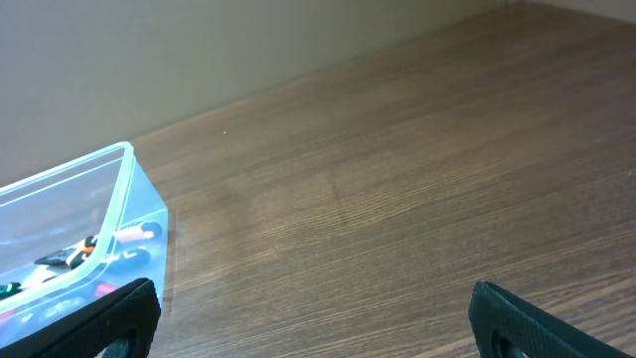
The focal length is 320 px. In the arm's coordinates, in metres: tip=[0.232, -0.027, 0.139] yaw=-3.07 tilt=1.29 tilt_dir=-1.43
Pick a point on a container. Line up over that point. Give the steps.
Container: pixel (84, 212)
Going straight down, the gripper lands: below the image
Error right in the image ≈ -0.307 m
Error up in the image ≈ 0.203 m
Image right, in the arm's axes = (cos(yaw), sin(yaw)) = (cos(-3.07), sin(-3.07)) = (-0.997, -0.072)
Image up, in the arm's axes = (-sin(yaw), cos(yaw)) = (0.072, -0.997)
Move = error right × image right + error up × image up = -0.307 × (-0.997, -0.072) + 0.203 × (0.072, -0.997) = (0.321, -0.180) m
Target = tip + move = (0.232, -0.027) + (0.321, -0.180) = (0.553, -0.207) m
Length of the move = √(0.321² + (-0.180)²) = 0.368 m
Lined up before moving (within 0.02 m)? 0.368 ≥ 0.02, so no
